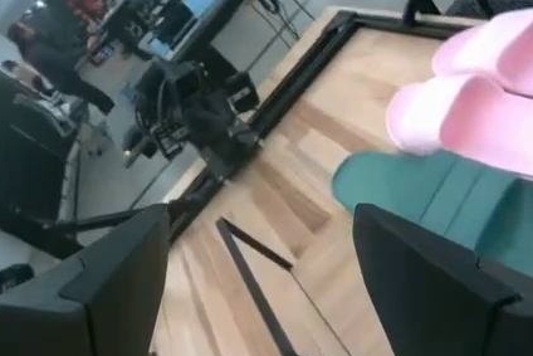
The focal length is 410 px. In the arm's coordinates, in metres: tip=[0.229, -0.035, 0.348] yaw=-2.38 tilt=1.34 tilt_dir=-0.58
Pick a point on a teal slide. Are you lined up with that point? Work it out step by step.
Teal slide: pixel (467, 200)
Where the gripper would land if lowered vertically: below the picture
Offset right in the picture ≈ 0.029 m
Offset up in the picture ≈ 0.178 m
Picture right, in the arm's axes = (cos(yaw), sin(yaw)) = (cos(-2.38), sin(-2.38)) = (-0.724, -0.690)
Picture up, in the arm's axes = (-sin(yaw), cos(yaw)) = (0.690, -0.724)
Move = offset right × picture right + offset up × picture up = 0.029 × (-0.724, -0.690) + 0.178 × (0.690, -0.724) = (0.102, -0.149) m
Target = tip + move = (0.229, -0.035) + (0.102, -0.149) = (0.331, -0.184) m
Distance to move = √(0.102² + (-0.149)²) = 0.181 m
Lined up (within 0.02 m)? 0.181 ≥ 0.02, so no
